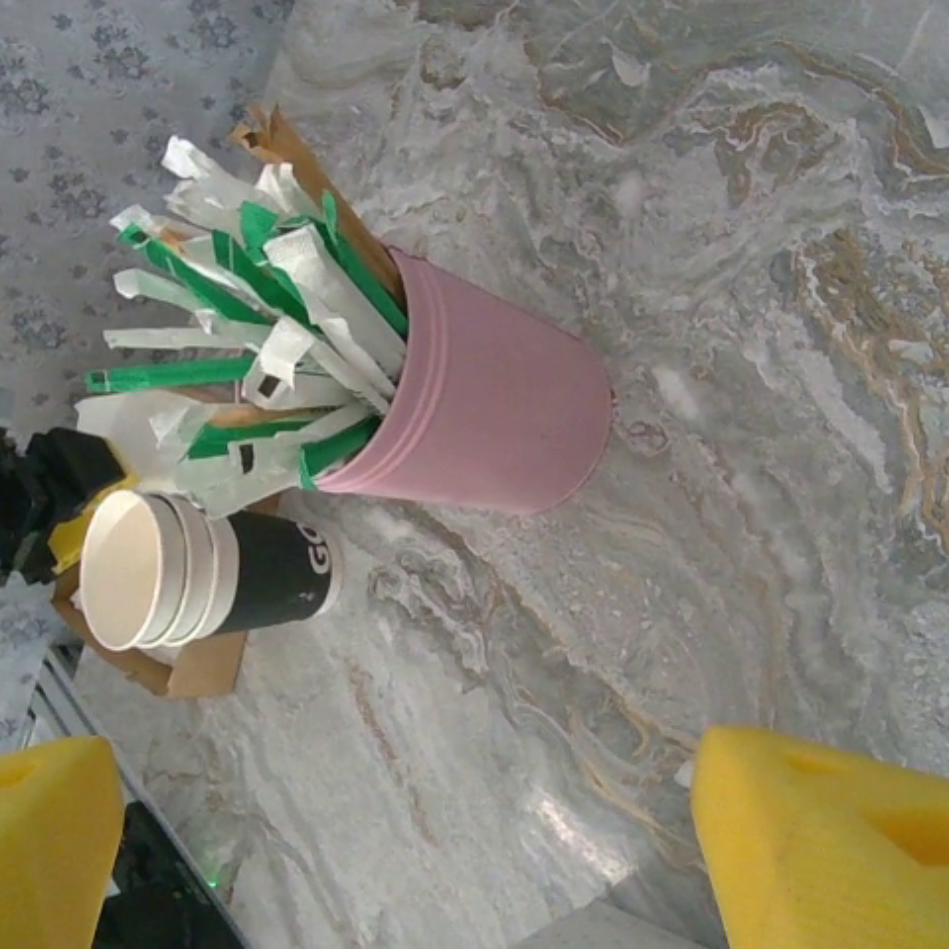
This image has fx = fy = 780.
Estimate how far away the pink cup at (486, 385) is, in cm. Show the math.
Real size ≈ 9.4 cm
Edges: (448, 503), (512, 306)
Size in pixels = √((512 - 448)² + (503 - 306)²) = 207 px
Distance from the camera = focal length · real size / size in pixels = 780 · 9.4 / 207 = 35.4 cm
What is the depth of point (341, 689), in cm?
50.0
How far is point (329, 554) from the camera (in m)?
0.50
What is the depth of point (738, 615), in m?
0.34
